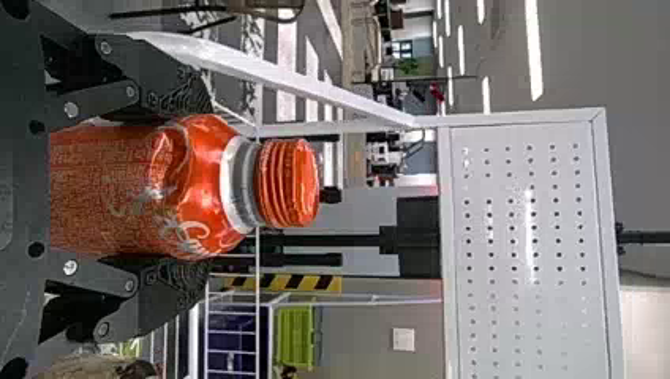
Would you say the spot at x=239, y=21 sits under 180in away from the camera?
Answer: Yes.
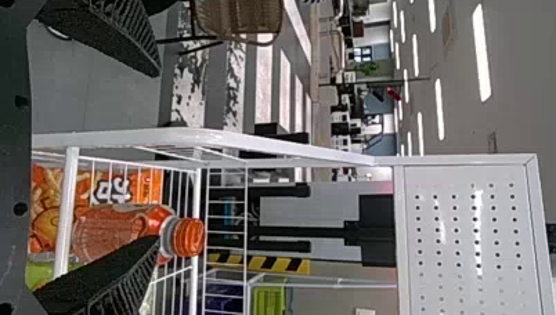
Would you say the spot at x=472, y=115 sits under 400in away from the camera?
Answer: Yes.
